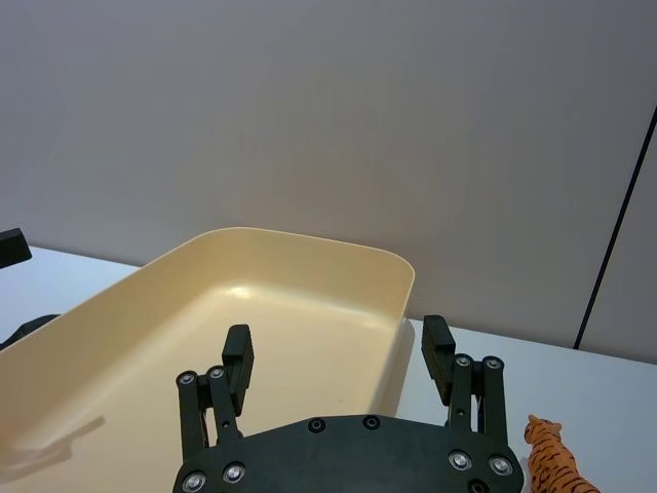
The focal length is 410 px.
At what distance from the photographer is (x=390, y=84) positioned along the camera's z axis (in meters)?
0.354

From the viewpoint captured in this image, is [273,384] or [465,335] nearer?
[273,384]

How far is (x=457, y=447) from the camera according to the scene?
0.351ft

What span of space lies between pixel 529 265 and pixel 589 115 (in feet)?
0.461

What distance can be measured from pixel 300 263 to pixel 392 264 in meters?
0.109

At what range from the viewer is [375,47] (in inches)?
13.55

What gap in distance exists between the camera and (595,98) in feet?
1.009

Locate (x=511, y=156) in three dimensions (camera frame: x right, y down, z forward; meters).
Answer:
(0.158, -0.078, 0.346)

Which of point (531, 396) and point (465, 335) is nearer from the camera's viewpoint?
point (531, 396)

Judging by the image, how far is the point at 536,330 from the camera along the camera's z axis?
1.351 ft

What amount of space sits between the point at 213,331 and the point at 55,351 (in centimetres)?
14.8

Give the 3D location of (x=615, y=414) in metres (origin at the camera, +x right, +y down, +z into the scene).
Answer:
(0.240, 0.140, 0.335)

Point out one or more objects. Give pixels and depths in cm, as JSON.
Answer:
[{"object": "toy tiger", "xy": [552, 462], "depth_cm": 23.8}]

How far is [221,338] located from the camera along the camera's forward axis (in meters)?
0.422

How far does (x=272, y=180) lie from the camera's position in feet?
1.441

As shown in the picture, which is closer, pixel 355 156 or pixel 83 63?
pixel 355 156

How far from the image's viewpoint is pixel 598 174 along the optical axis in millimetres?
330

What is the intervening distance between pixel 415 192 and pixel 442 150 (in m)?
0.048
